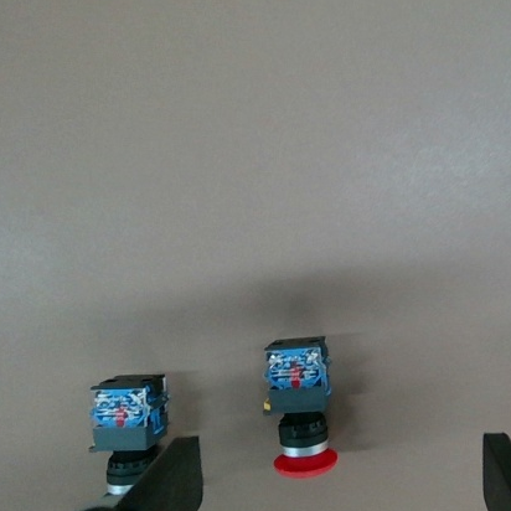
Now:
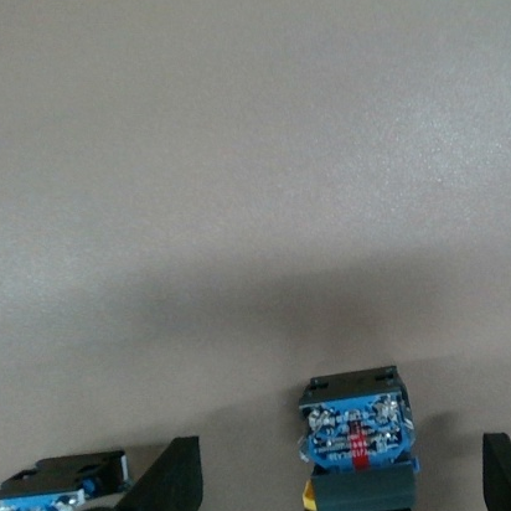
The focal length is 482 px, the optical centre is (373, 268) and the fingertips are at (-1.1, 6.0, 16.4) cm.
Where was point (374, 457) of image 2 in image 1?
[302, 382]
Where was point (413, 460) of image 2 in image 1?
[327, 387]
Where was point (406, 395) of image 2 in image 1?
[326, 350]
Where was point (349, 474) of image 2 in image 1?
[289, 390]
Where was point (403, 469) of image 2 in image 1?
[319, 390]
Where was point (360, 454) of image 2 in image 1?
[295, 379]
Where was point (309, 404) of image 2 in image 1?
[270, 351]
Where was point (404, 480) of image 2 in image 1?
[319, 396]
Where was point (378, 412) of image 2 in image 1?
[307, 358]
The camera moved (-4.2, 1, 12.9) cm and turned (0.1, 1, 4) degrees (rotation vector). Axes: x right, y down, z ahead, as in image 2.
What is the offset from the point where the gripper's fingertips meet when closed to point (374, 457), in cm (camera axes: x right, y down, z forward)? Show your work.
In image 1: (302, 382)
Lens distortion: small
Corrected for the turn = (302, 382) rotated by (-0.1, -1, -4) degrees = (302, 388)
Parallax in x = 302 - 374 = -72 px
Pixels from centre = 302 - 373 = -71 px
Depth = (focal length × move right - pixels from centre × move ahead) / parallax = (482 × (-4.2) - (-71) × 12.9) / (-72) = (-2024.4 - (-915.9)) / (-72) = -1108.5 / (-72) = 15.4 cm
Right of the camera = (x - centre x) × depth / focal length = (374 - 373) × 15.4 / 482 = 0.0 cm
Down from the camera = (y - centre y) × depth / focal length = (457 - 268) × 15.4 / 482 = 6.0 cm
From the fingertips = (right, down, depth) - fingertips = (0.0, 6.0, 15.4) - (-1.1, 6.0, 16.4) = (1.1, 0.0, -1.0) cm
Between the fingers? yes
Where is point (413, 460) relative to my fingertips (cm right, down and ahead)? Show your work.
In image 1: (327, 387)
Lens distortion: small
Corrected for the turn = (327, 387) rotated by (-0.1, -1, -4) degrees = (327, 391)
Parallax in x = 327 - 413 = -86 px
Pixels from centre = 327 - 373 = -46 px
Depth = (focal length × move right - pixels from centre × move ahead) / parallax = (482 × (-4.2) - (-46) × 12.9) / (-86) = (-2024.4 - (-593.4)) / (-86) = -1431 / (-86) = 16.6 cm
Right of the camera = (x - centre x) × depth / focal length = (413 - 373) × 16.6 / 482 = 1.4 cm
Down from the camera = (y - centre y) × depth / focal length = (460 - 268) × 16.6 / 482 = 6.6 cm
From the fingertips = (right, down, depth) - fingertips = (1.4, 6.6, 16.6) - (-1.1, 6.0, 16.4) = (2.5, 0.6, 0.2) cm
Between the fingers? maybe
